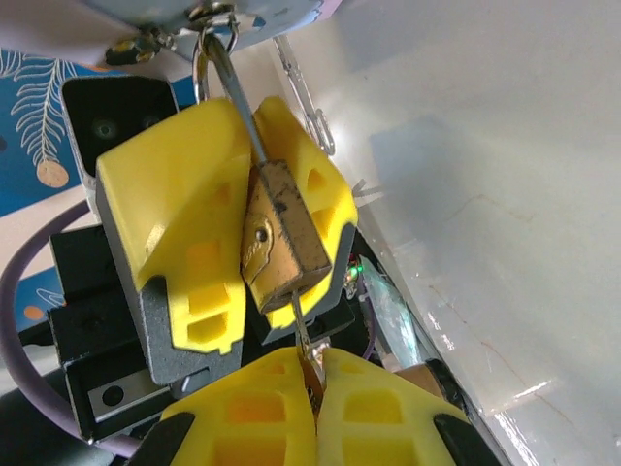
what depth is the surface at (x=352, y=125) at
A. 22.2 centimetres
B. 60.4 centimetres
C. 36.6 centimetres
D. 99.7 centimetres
A. 22.2 centimetres
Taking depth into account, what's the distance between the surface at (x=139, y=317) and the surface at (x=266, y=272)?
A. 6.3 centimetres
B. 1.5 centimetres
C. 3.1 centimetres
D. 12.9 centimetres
C. 3.1 centimetres
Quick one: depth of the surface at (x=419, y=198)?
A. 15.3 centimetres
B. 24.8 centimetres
A. 15.3 centimetres
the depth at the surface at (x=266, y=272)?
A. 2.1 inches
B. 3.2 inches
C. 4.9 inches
B. 3.2 inches
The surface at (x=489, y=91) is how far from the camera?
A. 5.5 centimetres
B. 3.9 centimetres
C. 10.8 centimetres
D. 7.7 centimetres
D. 7.7 centimetres
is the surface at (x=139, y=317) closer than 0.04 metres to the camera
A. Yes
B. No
B. No
